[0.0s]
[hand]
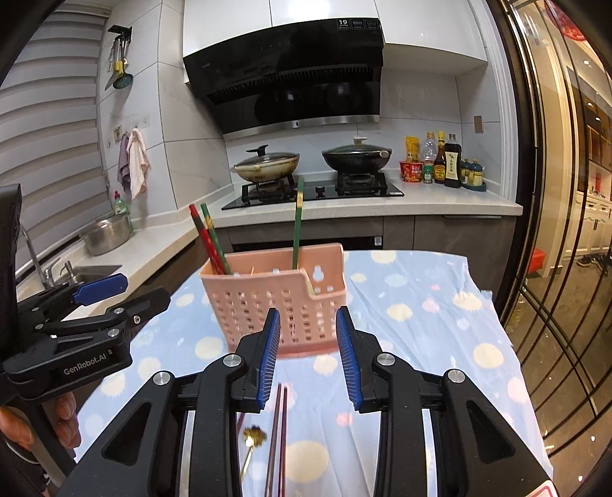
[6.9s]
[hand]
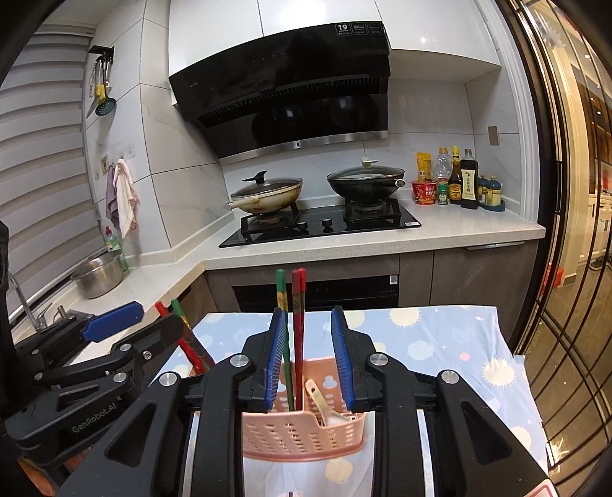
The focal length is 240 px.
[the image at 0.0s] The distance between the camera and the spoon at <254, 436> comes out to 8.2 in.
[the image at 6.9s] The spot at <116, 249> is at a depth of 31.2 in.
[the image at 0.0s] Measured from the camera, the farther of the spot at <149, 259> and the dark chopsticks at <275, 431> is the spot at <149, 259>.
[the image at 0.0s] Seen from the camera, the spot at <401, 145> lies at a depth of 45.9 in.
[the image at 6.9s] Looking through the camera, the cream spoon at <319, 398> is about 9.2 in away.
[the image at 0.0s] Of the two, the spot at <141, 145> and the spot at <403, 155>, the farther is the spot at <403, 155>.
